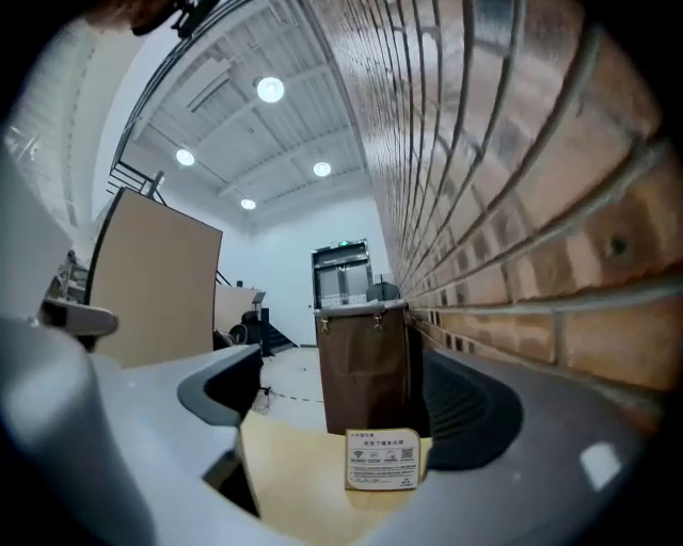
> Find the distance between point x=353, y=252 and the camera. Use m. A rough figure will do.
Looks like 4.91 m.
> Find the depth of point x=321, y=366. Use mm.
Somewhere near 650 mm.
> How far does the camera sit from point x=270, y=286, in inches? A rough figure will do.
Depth: 214 in.
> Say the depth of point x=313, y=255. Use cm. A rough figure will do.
Estimated at 527 cm.
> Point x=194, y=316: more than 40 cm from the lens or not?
Yes
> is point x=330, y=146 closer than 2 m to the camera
No
